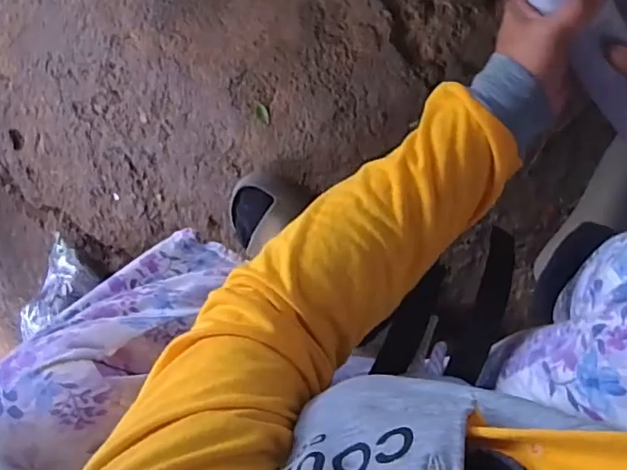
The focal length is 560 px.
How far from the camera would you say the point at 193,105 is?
25.95 inches

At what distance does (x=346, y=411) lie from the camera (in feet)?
0.820

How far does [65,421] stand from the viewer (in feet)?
1.153

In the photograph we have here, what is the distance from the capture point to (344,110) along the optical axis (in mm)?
588

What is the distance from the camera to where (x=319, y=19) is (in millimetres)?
548

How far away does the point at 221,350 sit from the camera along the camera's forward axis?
0.975ft

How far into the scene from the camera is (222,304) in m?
0.335

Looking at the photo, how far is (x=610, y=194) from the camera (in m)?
0.481

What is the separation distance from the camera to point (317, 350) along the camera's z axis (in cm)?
33.6

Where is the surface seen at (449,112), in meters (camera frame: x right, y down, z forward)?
(0.092, -0.081, 0.362)

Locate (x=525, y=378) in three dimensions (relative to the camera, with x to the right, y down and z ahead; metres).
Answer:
(0.129, 0.091, 0.318)

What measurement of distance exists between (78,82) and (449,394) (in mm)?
670

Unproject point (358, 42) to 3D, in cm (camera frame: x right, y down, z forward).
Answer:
(4.7, -19.6, 54.5)

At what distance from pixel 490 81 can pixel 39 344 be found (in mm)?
388
